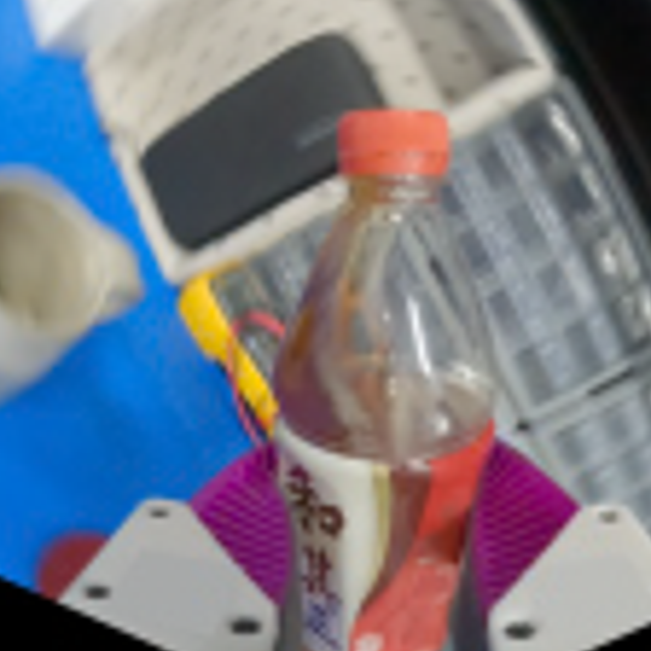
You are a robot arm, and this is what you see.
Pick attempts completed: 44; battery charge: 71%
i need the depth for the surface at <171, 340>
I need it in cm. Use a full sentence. Seen from the camera, the surface at <171, 340> lies at a depth of 40.0 cm.
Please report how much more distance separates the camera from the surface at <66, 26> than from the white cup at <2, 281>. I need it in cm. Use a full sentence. The distance from the camera to the surface at <66, 26> exceeds that to the white cup at <2, 281> by 13.3 cm.
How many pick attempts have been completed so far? So far, 44 pick attempts have been completed.
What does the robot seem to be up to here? Gripping a plastic bottle
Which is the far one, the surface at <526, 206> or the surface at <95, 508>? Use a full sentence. Comparing the surface at <526, 206> with the surface at <95, 508>, the object at greater depth is the surface at <526, 206>.
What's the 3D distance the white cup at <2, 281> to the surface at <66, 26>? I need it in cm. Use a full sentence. From the white cup at <2, 281> to the surface at <66, 26> it is 28.3 cm.
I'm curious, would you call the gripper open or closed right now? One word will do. Closed
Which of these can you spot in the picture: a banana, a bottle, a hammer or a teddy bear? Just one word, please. Bottle
